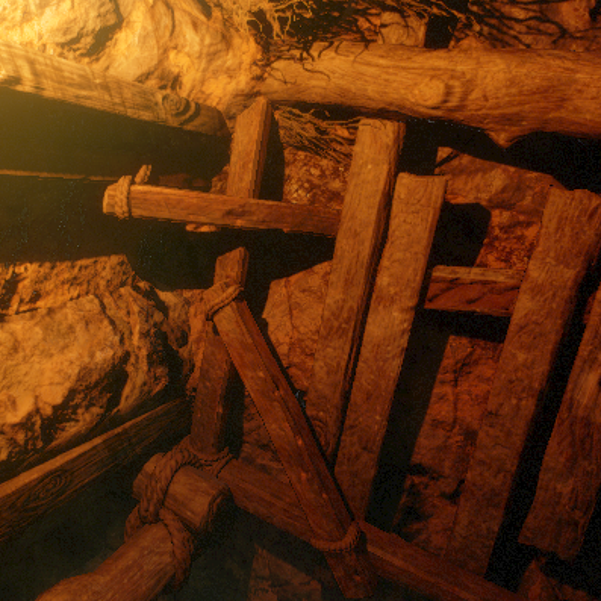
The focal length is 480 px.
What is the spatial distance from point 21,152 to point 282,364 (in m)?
2.12

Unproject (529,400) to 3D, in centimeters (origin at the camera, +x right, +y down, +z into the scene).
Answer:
(113, 49, 263)

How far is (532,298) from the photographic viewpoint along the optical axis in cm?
254

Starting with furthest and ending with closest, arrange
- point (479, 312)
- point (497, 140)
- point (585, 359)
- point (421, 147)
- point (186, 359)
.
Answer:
point (186, 359) → point (421, 147) → point (479, 312) → point (585, 359) → point (497, 140)

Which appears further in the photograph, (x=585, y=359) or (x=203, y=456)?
(x=203, y=456)

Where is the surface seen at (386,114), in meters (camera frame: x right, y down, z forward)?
(0.44, -0.98, 2.55)

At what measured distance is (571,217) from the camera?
2409 millimetres

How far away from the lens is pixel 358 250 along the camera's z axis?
2.83 metres

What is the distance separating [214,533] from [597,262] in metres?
2.83

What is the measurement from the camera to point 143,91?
6.98ft

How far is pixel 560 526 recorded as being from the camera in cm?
270

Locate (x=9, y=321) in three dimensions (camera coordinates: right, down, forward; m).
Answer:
(-1.44, 0.10, 2.26)

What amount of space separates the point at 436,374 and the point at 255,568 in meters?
2.00

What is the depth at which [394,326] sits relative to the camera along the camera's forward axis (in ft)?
9.29

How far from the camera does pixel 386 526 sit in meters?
3.41

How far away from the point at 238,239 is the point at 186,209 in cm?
46

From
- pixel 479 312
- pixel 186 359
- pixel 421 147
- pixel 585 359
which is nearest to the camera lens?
pixel 585 359

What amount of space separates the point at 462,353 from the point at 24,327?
2510 mm

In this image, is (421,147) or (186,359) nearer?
(421,147)

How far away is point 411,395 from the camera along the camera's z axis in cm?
326

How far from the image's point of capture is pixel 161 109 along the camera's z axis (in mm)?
2268

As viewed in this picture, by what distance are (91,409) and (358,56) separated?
2.30 m

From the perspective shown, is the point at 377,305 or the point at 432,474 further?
the point at 432,474
